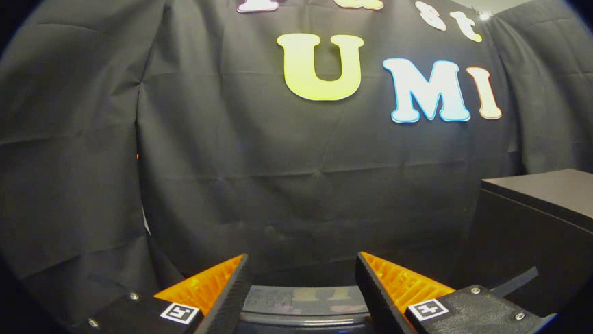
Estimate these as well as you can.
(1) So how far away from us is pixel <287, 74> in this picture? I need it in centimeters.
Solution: Its depth is about 70.6 cm.
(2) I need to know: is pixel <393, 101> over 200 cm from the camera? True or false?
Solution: false
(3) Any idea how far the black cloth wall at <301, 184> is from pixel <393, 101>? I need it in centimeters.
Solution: ~47.4 cm
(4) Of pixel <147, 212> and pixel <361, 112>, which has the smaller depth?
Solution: Pixel <147, 212> is nearer.
